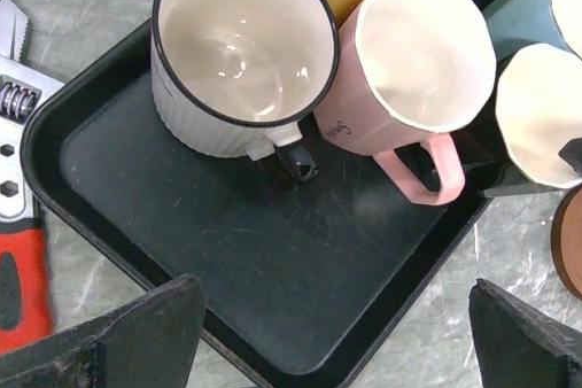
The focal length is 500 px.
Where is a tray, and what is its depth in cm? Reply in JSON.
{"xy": [317, 258], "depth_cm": 33.9}
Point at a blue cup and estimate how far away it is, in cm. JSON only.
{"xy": [573, 7], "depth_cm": 29.4}
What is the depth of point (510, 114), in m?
0.269
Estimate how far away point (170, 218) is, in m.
0.304
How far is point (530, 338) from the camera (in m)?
0.098
